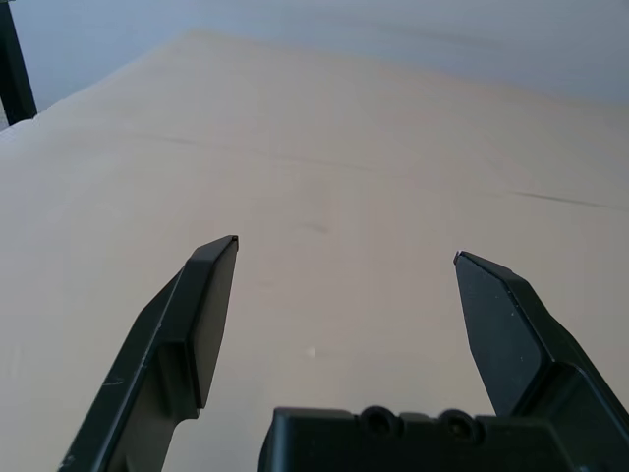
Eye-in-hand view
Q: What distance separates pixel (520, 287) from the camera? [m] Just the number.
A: 0.098
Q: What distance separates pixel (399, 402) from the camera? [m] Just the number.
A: 0.204
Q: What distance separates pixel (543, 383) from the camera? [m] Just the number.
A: 0.081
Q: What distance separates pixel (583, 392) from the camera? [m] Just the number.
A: 0.075
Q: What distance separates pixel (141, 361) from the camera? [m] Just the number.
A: 0.072
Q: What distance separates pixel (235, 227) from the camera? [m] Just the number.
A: 0.306
